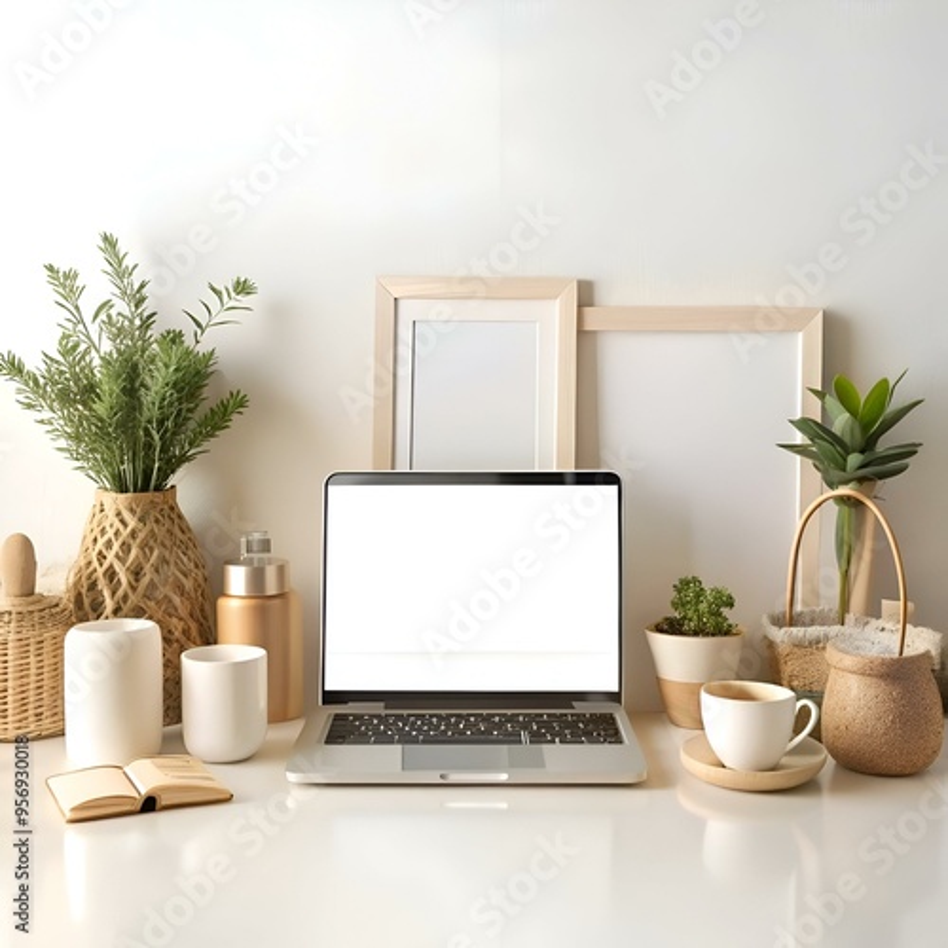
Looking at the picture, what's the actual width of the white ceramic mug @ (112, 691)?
9 centimeters

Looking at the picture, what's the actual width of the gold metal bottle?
8 centimeters

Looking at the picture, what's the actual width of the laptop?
37 centimeters

